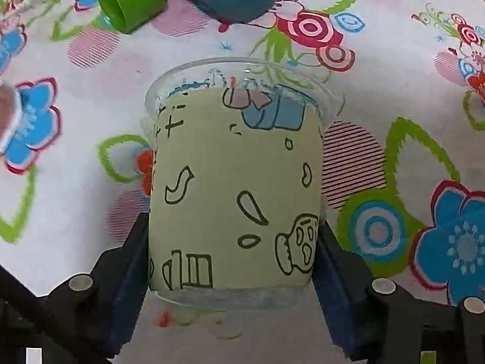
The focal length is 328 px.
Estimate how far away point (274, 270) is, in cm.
8.9
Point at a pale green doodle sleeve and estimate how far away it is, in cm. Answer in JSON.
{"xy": [234, 190], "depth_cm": 9.4}
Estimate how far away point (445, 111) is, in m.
0.209
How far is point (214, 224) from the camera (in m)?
0.091
